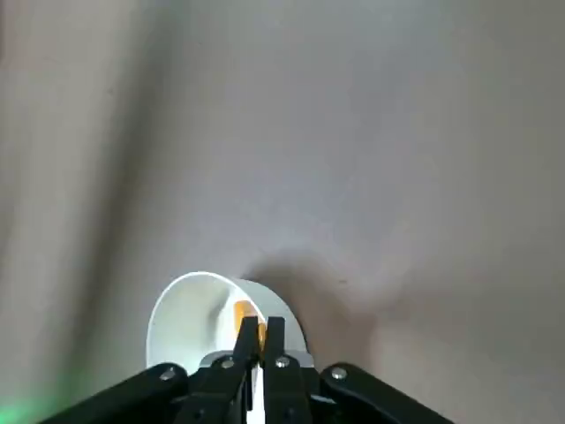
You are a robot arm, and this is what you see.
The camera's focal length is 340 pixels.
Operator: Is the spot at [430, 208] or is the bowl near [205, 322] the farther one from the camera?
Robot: The bowl near [205, 322], it's more distant.
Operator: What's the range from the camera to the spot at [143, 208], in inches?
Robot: It's about 12.8 inches away.
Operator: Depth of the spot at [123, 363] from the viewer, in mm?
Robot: About 334 millimeters.
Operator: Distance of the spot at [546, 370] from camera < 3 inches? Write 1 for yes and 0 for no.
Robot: 0
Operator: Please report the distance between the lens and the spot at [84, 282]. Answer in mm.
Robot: Estimated at 381 millimeters.
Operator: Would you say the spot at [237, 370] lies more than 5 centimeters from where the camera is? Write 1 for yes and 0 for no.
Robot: 1
